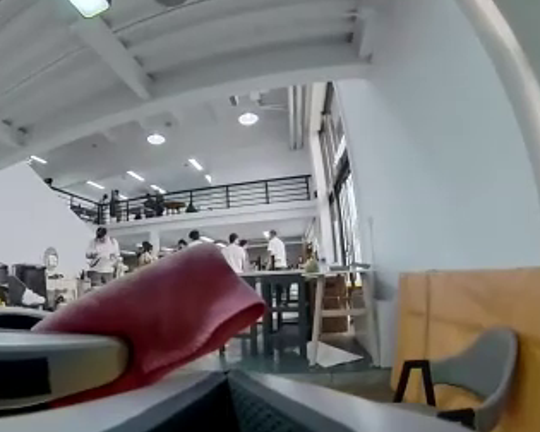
Q: If you stretched a string from point 62,126 straight to the cloth at pixel 162,309, how long would it be (feet)? Leave out the unit.
A: 10.8
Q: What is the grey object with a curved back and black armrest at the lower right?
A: A chair
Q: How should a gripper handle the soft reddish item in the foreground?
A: Pinch a fold of it gently and lift slowly so it doesn't snag.
Q: Please verify whether the lens is less than 6.8 ft from point 102,162. Reply YES or NO.
A: NO
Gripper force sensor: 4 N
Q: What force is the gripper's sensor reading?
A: 4 N
Q: Say the depth of the cloth at pixel 162,309. (Unit: feet) Leave out the unit.
A: 0.4
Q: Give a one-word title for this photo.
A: Workshop
Q: From point 232,182, how far is point 146,103 (feet)? Leave out the unit.
A: 8.1
